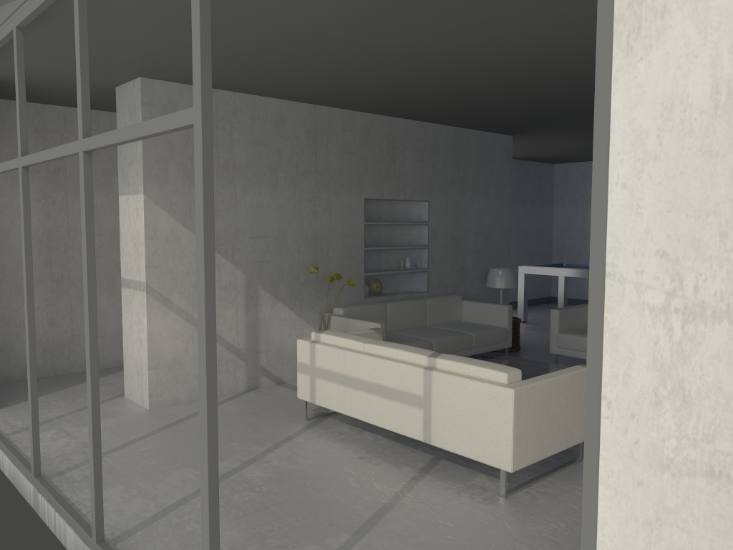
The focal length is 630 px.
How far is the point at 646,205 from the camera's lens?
0.88 m

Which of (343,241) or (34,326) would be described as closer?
(34,326)

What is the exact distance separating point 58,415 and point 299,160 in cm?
284

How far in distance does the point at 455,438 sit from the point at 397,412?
0.46 metres

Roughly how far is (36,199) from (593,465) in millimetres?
5918

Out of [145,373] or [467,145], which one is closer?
[145,373]

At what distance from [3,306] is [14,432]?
173 centimetres

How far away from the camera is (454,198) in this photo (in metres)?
7.10

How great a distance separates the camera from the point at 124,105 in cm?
492

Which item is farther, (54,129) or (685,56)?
(54,129)

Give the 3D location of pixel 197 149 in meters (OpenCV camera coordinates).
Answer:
(-0.50, -0.37, 1.86)

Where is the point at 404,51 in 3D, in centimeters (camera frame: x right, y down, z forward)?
(23, -140, 396)

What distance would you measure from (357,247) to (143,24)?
3.16m

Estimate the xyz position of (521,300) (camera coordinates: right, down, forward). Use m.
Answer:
(2.25, 0.37, 9.20)

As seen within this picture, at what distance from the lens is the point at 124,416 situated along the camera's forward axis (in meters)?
4.70

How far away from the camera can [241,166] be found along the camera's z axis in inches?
208

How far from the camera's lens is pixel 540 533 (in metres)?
2.93

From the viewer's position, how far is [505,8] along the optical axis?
3169 mm

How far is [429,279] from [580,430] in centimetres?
338

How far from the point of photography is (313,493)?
3370 millimetres

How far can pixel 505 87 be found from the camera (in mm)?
5016

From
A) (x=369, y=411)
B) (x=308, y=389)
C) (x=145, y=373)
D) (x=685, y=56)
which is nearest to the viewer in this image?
(x=685, y=56)

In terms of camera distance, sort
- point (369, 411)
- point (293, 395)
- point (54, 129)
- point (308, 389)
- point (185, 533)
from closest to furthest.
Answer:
1. point (185, 533)
2. point (369, 411)
3. point (308, 389)
4. point (293, 395)
5. point (54, 129)
